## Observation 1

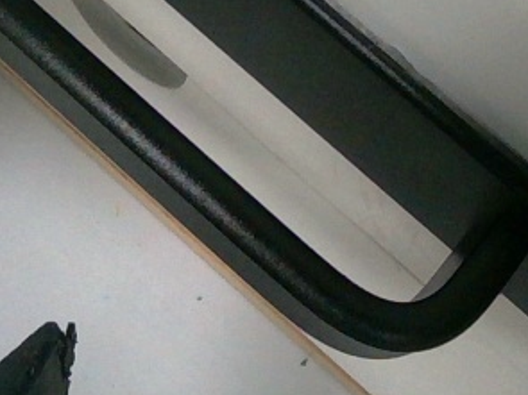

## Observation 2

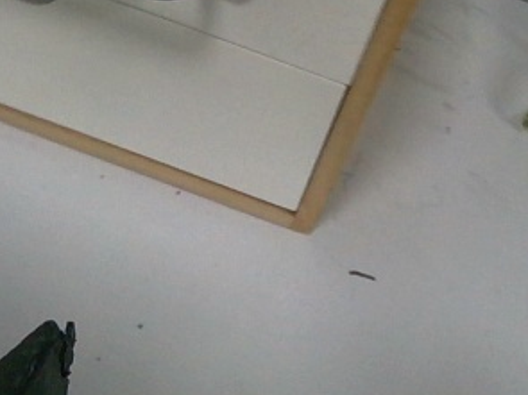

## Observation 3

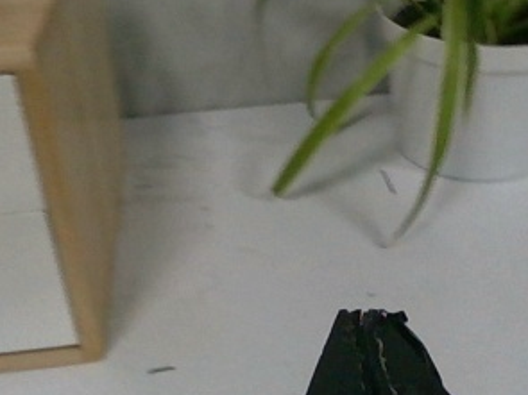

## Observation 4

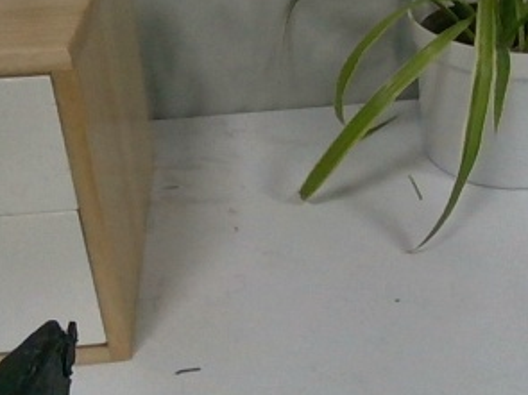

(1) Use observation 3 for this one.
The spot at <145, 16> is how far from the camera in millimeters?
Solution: 677 mm or so.
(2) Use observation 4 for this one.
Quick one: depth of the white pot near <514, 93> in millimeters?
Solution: Depth: 552 mm.
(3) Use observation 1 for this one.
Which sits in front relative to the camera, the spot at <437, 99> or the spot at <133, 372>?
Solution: The spot at <437, 99> is closer.
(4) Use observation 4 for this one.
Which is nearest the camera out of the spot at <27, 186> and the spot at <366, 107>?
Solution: The spot at <27, 186> is in front.
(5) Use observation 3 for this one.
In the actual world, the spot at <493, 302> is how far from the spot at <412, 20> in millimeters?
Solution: Approximately 264 mm.
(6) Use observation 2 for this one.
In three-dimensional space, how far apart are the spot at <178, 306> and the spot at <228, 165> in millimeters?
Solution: That's roughly 81 mm.
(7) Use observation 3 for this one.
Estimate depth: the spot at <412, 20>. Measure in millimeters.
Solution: 621 mm from the camera.
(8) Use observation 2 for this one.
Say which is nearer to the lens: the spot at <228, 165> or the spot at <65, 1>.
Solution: The spot at <65, 1> is nearer the lens.
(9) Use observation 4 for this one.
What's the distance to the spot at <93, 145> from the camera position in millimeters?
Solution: Depth: 383 mm.
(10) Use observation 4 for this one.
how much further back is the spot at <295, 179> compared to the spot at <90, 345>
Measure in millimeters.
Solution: About 190 mm further away.
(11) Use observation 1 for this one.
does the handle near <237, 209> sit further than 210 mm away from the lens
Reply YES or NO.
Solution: NO
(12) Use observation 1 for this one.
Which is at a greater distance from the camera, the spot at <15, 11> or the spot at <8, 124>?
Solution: I think the spot at <8, 124>.
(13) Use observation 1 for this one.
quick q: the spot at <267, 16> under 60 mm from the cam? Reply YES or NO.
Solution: NO
